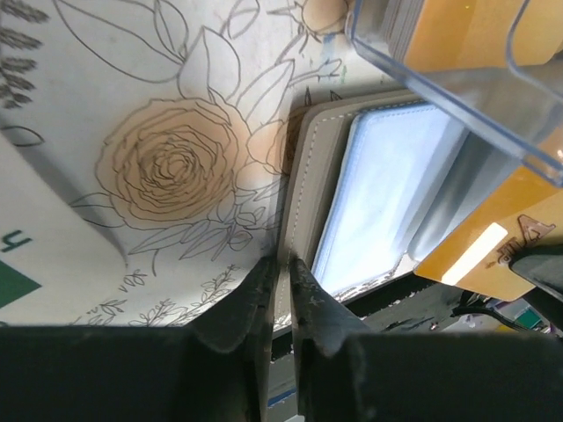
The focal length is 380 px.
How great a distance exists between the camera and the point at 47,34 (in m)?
0.07

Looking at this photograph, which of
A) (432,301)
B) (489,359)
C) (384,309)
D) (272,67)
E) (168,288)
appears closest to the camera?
(489,359)

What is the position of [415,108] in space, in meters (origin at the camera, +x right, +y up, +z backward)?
(0.043, 0.033, -0.120)

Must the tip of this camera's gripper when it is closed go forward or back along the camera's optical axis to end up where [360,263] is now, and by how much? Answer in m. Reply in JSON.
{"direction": "forward", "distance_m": 0.024}

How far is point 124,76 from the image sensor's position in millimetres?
78

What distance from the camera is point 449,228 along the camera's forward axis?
0.521 feet

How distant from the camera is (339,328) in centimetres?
7.6

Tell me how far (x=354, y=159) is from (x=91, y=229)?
79mm

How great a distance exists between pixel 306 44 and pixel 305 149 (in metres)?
0.03

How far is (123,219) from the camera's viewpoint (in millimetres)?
101

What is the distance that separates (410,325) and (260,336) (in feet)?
0.89

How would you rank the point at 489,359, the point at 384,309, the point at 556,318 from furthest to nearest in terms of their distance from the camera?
the point at 556,318 > the point at 384,309 > the point at 489,359

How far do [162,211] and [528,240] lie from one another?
0.459 ft

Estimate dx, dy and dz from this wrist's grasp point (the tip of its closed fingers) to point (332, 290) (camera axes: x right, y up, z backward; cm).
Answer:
(2.5, -1.8, -3.3)

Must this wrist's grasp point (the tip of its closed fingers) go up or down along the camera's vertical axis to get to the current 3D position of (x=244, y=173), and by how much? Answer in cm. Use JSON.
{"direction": "up", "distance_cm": 3.1}

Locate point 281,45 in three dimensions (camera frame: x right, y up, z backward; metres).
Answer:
(0.000, 0.040, -0.092)

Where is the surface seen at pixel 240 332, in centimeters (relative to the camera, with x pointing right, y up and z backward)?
(-0.8, -2.4, -7.3)

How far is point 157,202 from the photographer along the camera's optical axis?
0.10 m

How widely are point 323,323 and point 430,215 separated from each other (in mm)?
105

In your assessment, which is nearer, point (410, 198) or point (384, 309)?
point (410, 198)

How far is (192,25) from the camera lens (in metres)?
0.08

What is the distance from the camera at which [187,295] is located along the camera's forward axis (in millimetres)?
137

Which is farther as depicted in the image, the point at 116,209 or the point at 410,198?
the point at 410,198

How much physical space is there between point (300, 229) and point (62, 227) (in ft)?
0.25

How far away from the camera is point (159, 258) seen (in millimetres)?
118

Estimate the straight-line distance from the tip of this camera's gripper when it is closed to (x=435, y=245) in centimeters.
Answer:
7.1

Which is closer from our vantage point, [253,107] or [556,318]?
[253,107]
